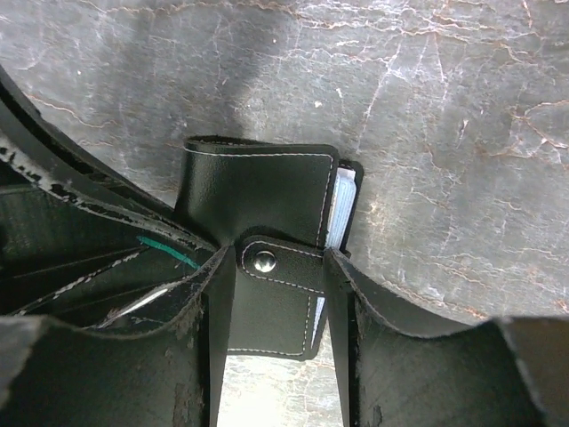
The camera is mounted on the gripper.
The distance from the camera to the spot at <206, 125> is 16.6 centimetres.
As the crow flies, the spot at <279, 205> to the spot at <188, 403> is 8.8 centimetres.
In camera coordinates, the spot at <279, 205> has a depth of 14.7 centimetres.
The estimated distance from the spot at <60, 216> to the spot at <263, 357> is 12.7 centimetres.
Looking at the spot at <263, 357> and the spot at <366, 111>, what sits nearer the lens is the spot at <366, 111>.
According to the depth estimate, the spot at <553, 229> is 15.8 centimetres from the camera.
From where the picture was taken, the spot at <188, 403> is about 7.3 centimetres away.
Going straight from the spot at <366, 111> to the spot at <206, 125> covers 7.5 centimetres.
